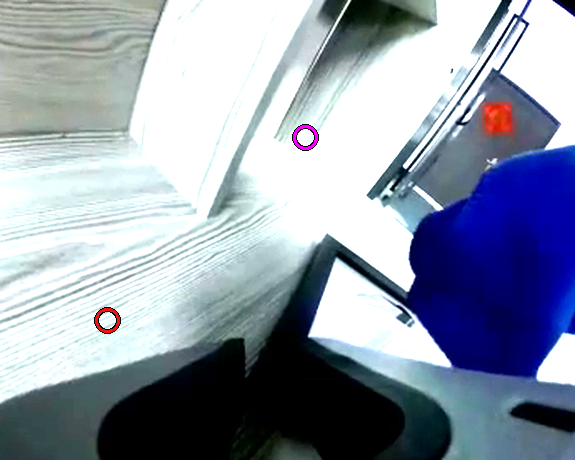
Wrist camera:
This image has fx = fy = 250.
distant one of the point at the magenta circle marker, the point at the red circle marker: The point at the magenta circle marker.
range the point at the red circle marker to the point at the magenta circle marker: 36 centimeters.
